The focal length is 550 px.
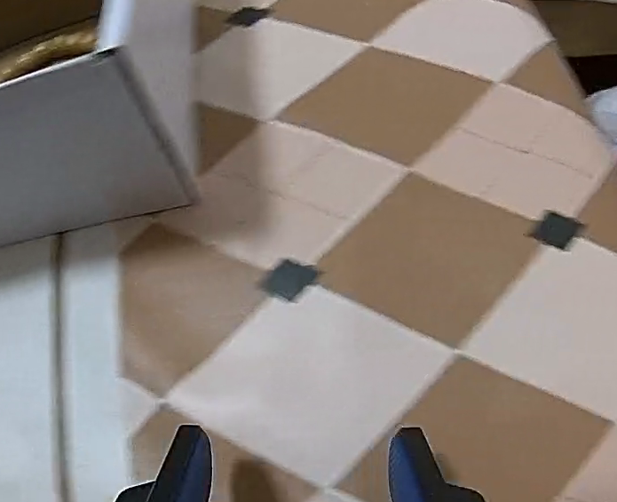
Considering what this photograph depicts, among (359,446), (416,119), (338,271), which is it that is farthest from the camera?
(416,119)

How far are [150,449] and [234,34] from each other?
157 mm

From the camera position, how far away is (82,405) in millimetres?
148

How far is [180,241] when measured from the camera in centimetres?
16.8

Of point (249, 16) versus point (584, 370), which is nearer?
point (584, 370)

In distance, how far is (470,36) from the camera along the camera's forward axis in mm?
194

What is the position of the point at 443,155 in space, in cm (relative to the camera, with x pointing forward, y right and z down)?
(17.1, 4.3, -3.1)

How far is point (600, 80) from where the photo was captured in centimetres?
68.6

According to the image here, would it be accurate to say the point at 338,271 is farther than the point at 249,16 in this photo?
No

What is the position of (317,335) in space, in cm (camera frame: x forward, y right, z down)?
(15.0, 0.2, 2.3)

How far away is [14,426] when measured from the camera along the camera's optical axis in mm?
147

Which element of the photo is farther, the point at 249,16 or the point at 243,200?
the point at 249,16

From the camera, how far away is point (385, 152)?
17.4 centimetres

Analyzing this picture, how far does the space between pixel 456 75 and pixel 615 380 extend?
4.58 inches

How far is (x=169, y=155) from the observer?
0.15 metres

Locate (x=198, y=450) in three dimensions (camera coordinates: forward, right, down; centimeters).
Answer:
(10.3, -2.2, 4.0)

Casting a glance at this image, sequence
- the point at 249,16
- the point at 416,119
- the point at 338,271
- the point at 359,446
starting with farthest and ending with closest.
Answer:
1. the point at 249,16
2. the point at 416,119
3. the point at 338,271
4. the point at 359,446

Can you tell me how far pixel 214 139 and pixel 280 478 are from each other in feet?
0.37

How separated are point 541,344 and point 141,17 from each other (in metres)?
0.14

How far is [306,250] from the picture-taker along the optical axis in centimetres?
16.2

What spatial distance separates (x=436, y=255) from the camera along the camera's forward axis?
0.16m

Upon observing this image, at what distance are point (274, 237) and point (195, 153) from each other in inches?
1.73

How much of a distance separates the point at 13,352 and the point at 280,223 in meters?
0.10
